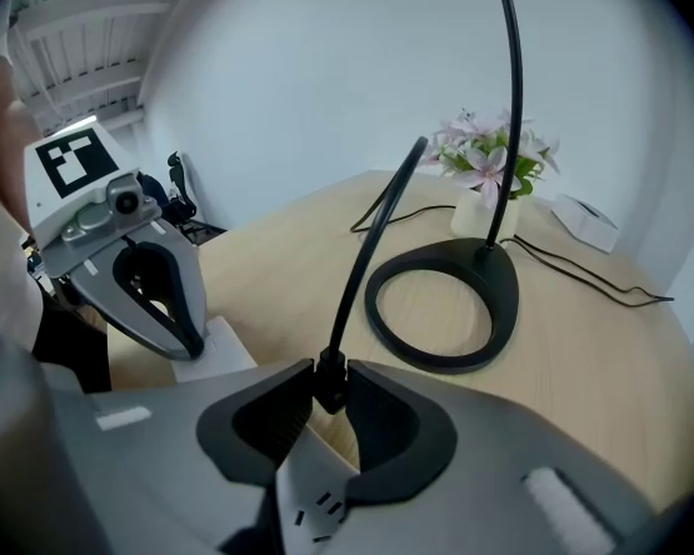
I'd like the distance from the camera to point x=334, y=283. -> Approximately 22.0 centimetres.
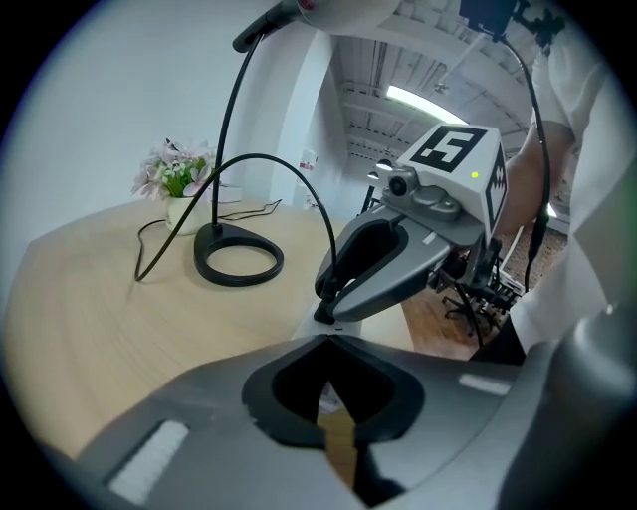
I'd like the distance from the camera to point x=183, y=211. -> Approximately 23.6 centimetres.
